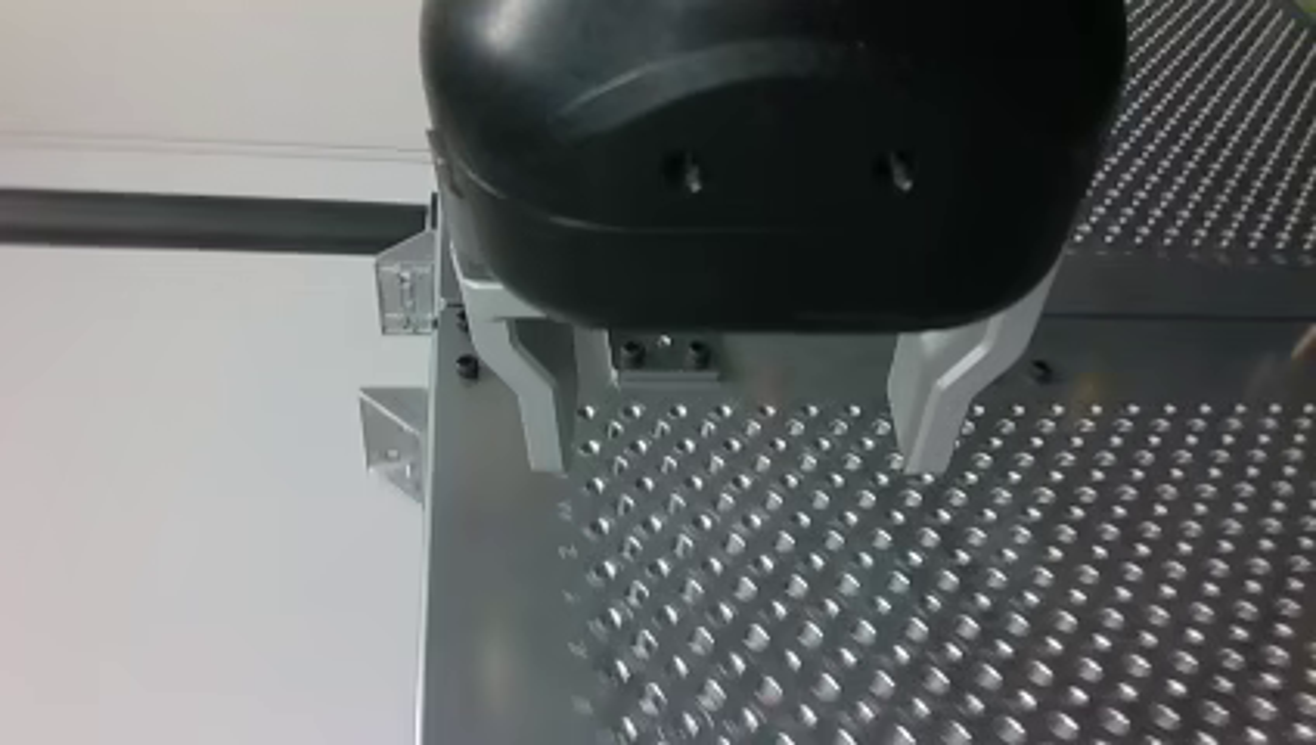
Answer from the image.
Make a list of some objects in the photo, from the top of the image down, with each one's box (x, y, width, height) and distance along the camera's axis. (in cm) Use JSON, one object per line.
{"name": "black bar", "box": [0, 189, 425, 66], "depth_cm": 48.6}
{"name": "metal bracket", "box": [376, 230, 62, 105], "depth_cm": 47.7}
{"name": "black bar", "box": [1046, 255, 270, 68], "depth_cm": 52.1}
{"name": "metal bracket", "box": [608, 332, 115, 56], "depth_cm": 41.8}
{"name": "metal bracket", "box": [360, 388, 68, 115], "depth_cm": 40.1}

